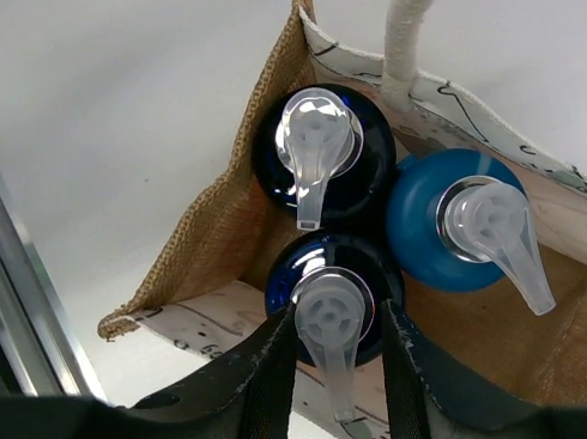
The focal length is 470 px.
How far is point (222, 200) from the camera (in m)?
0.160
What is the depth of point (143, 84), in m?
0.310
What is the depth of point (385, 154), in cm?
16.6
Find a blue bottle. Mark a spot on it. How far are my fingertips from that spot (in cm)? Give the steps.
Where the fingertips would meet: at (337, 307), depth: about 14.9 cm
Blue bottle: at (460, 224), depth: about 12.7 cm
Forward = object depth - fingertip depth = 12.7 - 14.9 = -2.2 cm
Right of the fingertips: about 3.4 cm
Down from the fingertips: about -2.5 cm
Total distance = sqrt(forward^2 + right^2 + down^2) = sqrt((-2.2)^2 + 3.4^2 + (-2.5)^2) = 4.8 cm
